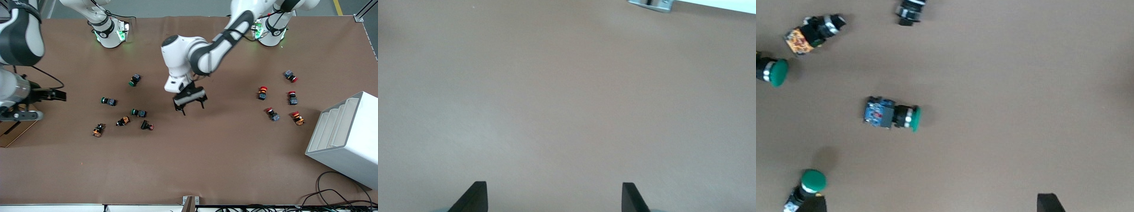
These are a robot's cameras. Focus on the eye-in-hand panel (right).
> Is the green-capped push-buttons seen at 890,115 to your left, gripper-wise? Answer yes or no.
yes
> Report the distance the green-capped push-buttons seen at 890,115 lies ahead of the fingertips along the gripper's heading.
13.5 in
